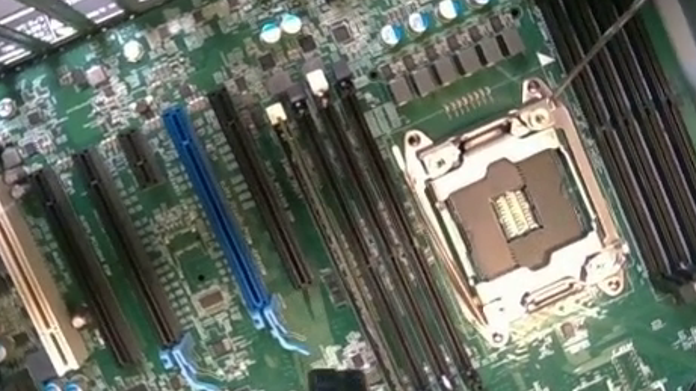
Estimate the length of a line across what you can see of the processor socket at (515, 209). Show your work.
True size ≈ 8.3 cm
Endpoints: (480, 127), (555, 302)
Size in the image = sqrt((555 - 480)^2 + (302 - 127)^2) = 190 px
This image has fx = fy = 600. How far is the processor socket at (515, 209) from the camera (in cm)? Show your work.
Depth = focal length * true size / size in the image = 600 * 8.3 / 190 = 26.2 cm
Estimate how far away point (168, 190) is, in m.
0.255
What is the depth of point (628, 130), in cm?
25.3
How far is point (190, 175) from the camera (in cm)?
24.4
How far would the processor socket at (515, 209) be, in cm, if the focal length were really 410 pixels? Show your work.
Depth = focal length * true size / size in the image = 410 * 8.3 / 190 = 17.9 cm
